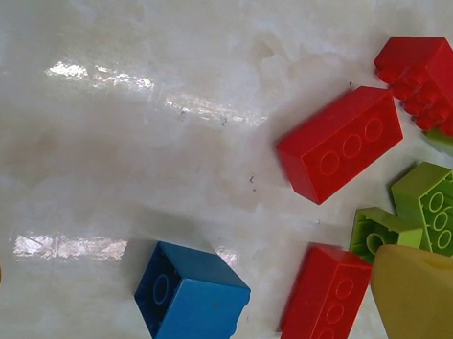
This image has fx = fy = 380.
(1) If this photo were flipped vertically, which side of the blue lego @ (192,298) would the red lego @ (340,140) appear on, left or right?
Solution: Right
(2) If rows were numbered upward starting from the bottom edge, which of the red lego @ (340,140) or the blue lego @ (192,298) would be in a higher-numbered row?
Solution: The red lego
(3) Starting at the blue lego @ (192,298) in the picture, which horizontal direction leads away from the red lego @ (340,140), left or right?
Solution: Left
